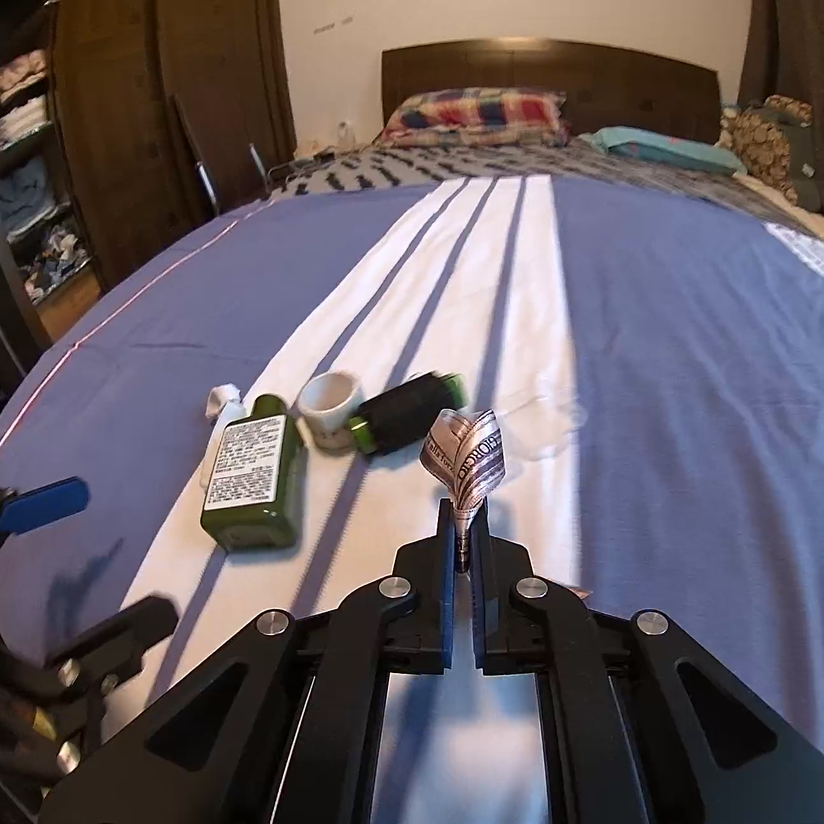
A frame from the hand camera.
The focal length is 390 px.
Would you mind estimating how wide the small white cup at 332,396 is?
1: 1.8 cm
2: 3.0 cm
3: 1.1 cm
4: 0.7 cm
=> 2
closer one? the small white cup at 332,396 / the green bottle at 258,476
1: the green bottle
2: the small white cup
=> 1
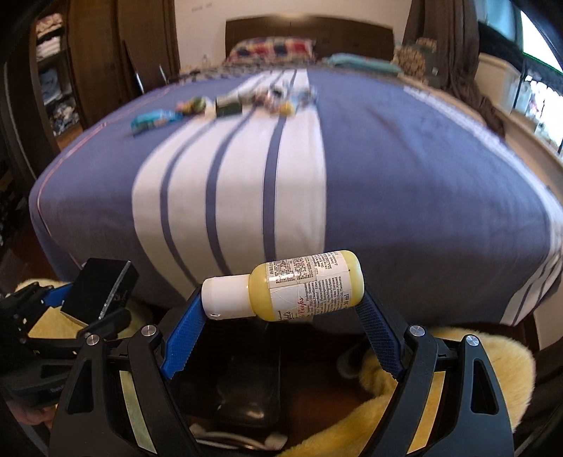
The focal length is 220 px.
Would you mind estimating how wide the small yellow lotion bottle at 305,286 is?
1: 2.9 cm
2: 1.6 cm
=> 1
